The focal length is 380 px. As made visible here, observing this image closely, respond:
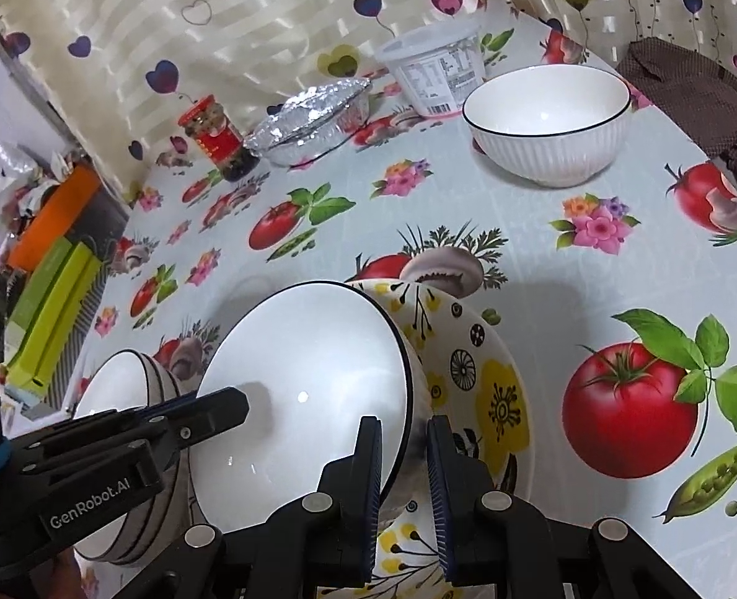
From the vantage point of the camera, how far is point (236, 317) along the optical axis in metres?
0.32

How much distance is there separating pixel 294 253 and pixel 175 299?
0.601ft

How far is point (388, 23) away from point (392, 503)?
647 mm

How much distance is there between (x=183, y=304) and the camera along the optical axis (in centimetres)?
39.5

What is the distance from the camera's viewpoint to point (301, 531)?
0.07m

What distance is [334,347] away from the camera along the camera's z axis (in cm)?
16.8

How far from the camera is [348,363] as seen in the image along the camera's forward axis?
165 mm

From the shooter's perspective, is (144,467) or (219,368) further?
(219,368)

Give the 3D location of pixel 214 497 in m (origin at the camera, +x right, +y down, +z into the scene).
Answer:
(-0.070, 0.085, 0.142)

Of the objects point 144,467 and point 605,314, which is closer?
point 144,467

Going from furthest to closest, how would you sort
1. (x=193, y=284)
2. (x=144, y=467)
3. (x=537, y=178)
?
(x=193, y=284)
(x=537, y=178)
(x=144, y=467)

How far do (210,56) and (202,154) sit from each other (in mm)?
220

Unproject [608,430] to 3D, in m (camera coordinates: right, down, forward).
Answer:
(0.108, 0.058, 0.140)

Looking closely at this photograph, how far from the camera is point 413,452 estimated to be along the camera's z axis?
0.11 metres

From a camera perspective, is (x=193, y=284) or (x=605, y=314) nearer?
(x=605, y=314)

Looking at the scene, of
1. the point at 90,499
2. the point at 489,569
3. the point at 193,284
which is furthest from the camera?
the point at 193,284

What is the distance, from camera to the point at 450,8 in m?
0.47

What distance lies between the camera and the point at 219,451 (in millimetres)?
161

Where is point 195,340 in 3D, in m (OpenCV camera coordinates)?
(-0.167, 0.036, 0.339)

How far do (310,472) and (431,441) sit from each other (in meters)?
0.08

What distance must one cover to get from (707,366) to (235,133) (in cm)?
59.4

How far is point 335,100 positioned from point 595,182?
400mm

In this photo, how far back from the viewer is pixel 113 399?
0.937 ft
